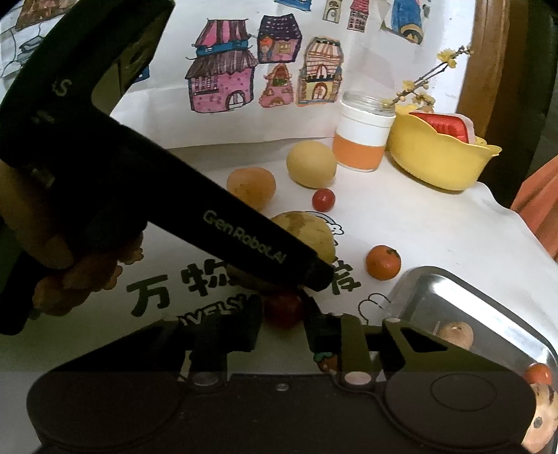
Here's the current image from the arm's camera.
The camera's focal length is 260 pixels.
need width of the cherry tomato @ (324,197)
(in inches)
1.0
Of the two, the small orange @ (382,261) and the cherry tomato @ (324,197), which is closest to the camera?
small orange
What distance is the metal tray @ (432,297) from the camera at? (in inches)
7.6
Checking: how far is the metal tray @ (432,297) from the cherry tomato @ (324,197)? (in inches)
5.7
